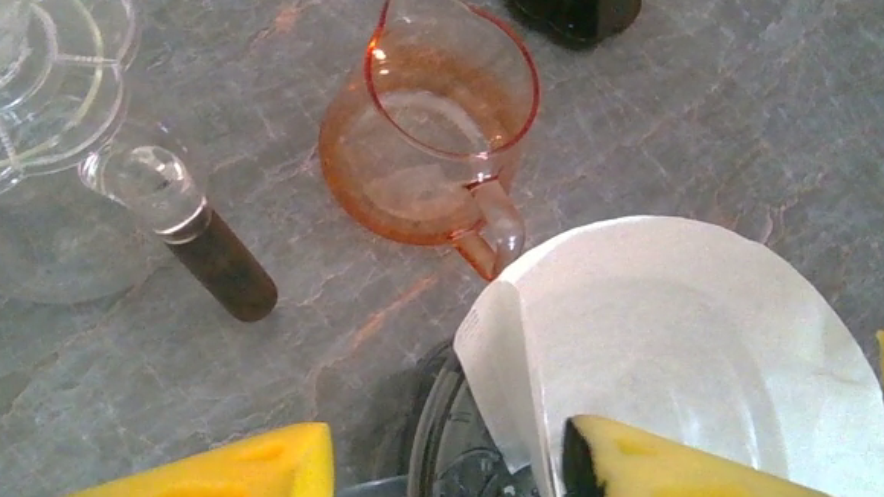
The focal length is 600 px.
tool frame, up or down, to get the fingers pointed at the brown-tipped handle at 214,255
down
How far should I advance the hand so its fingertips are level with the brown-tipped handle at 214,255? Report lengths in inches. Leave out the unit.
4.7
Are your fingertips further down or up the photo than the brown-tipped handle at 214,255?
down
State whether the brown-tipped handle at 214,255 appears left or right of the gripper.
left
